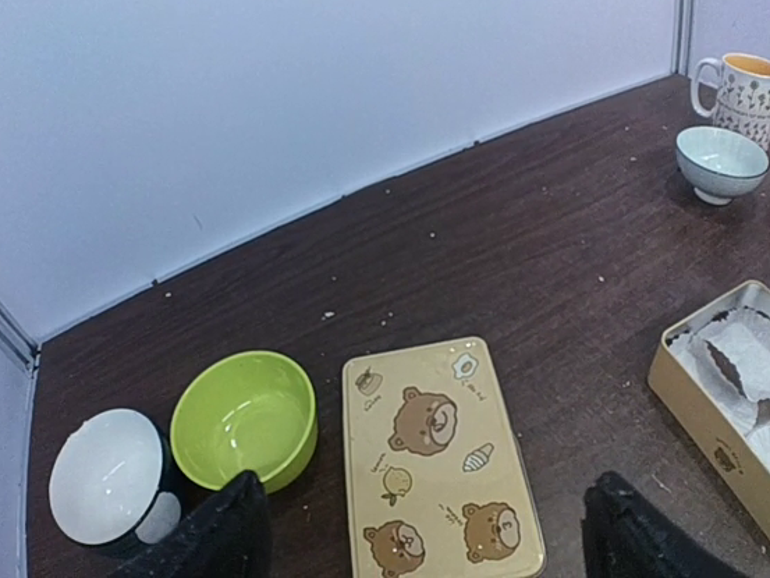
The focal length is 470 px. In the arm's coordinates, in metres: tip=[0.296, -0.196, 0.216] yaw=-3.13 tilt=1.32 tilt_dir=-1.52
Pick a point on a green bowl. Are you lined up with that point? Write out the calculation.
Green bowl: at (245, 417)
Where the gripper would land if it went straight down: below the image
Offset right in the image ≈ -0.173 m
Offset up in the image ≈ 0.142 m
Image right, in the arm's axes = (cos(yaw), sin(yaw)) = (cos(-3.13), sin(-3.13)) = (-1.000, -0.012)
Image up, in the arm's axes = (-sin(yaw), cos(yaw)) = (0.012, -1.000)
Move = offset right · image right + offset up · image up = -0.173 · (-1.000, -0.012) + 0.142 · (0.012, -1.000) = (0.175, -0.140) m
New position = tip + move = (0.296, -0.196) + (0.175, -0.140) = (0.471, -0.336) m
Distance to move = √(0.175² + (-0.140)²) = 0.224 m
Lined up (within 0.02 m)? 0.224 ≥ 0.02, so no
